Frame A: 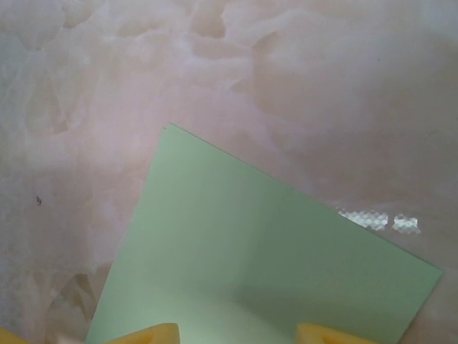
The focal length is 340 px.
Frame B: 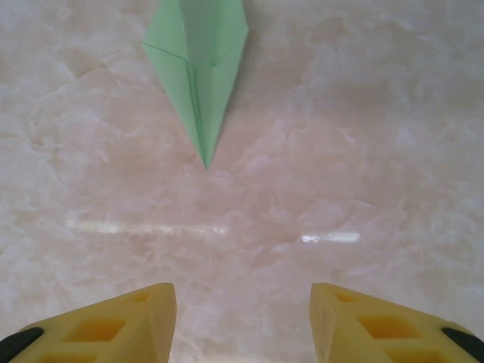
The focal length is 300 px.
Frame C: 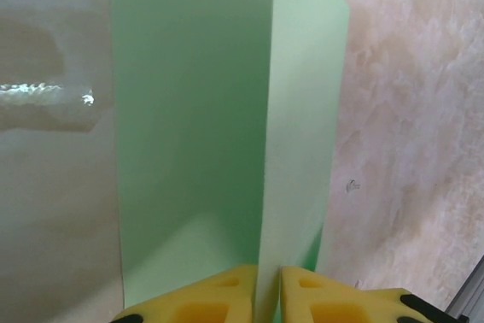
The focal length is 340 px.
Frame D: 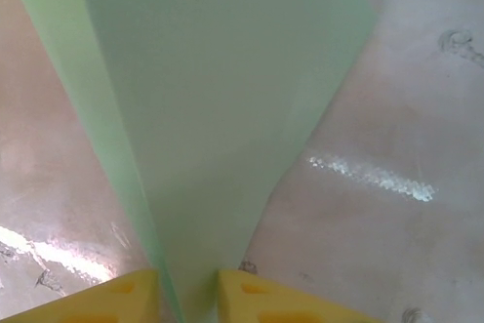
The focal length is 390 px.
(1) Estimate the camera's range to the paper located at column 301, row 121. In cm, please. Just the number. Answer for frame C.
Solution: 14.5
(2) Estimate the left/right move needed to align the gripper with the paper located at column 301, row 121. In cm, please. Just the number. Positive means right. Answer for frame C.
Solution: 1.3
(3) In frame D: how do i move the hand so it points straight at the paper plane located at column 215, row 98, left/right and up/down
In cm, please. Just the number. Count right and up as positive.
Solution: 0.7, 4.0
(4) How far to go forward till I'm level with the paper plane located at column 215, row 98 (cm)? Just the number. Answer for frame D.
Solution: 2.4
